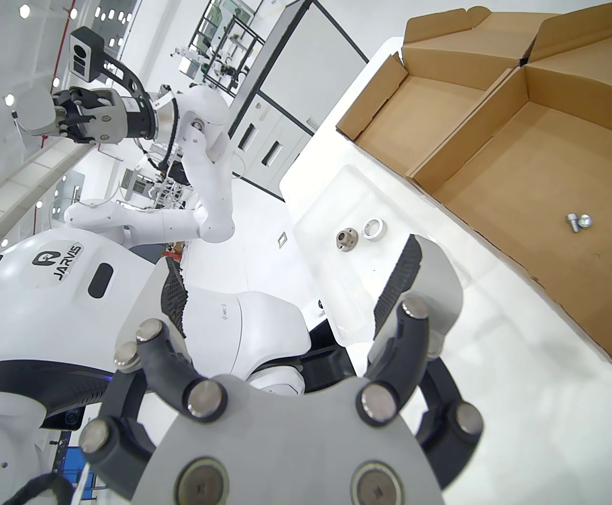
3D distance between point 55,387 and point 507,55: 804 mm.
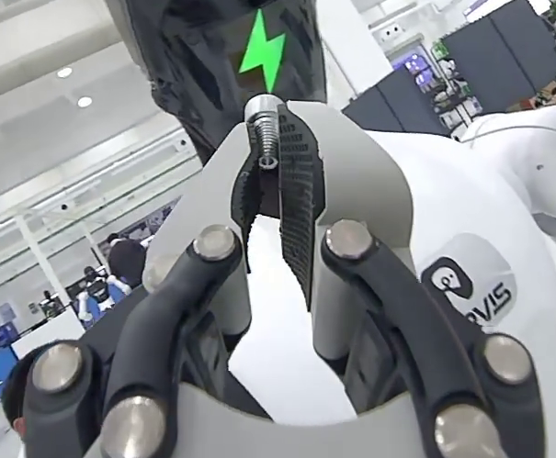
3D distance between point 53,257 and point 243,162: 6894 mm.
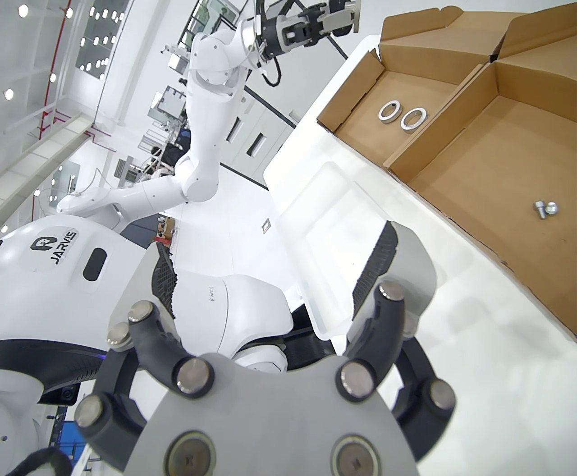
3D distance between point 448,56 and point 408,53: 111 mm.
